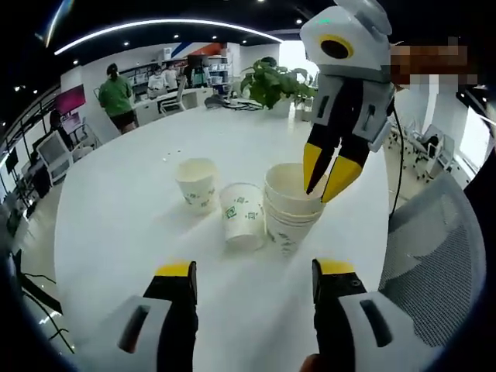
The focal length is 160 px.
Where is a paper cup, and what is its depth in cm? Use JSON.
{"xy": [197, 174], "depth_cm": 24.6}
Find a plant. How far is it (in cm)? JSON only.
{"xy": [271, 84], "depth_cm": 63.2}
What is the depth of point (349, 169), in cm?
12.1
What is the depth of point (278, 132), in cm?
61.3
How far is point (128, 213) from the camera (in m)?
0.28
